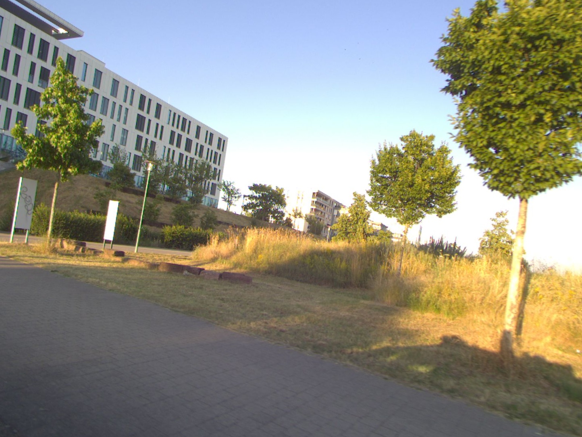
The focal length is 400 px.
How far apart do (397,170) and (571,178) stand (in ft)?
30.6

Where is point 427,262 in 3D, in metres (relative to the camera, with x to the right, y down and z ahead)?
(6.58, 2.05, 19.23)

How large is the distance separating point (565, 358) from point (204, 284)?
793 centimetres

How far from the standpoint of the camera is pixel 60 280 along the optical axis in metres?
7.87

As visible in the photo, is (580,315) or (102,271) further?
(102,271)

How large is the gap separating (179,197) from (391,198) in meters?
37.7

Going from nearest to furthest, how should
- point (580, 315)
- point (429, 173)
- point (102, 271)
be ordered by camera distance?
point (580, 315), point (102, 271), point (429, 173)

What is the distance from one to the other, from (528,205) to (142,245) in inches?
910

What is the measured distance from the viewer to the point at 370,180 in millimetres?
14974

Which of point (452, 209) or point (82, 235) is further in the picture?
point (82, 235)

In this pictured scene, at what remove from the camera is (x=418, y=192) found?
44.8 feet

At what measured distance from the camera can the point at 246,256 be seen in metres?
16.1

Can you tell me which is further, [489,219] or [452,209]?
[489,219]

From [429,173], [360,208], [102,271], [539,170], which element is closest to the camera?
[539,170]

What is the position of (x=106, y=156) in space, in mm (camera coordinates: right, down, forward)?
(-30950, -9916, 66589)

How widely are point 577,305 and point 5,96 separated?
6314 cm

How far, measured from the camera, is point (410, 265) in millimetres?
19201

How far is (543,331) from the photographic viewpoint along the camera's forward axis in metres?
7.55

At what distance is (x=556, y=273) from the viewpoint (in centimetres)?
966

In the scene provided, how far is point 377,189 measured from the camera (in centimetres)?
1494

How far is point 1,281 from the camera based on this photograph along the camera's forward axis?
6983mm

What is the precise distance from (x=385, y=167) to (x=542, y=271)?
650 cm

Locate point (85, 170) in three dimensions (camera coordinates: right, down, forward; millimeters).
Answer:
(-6516, -1463, 12601)
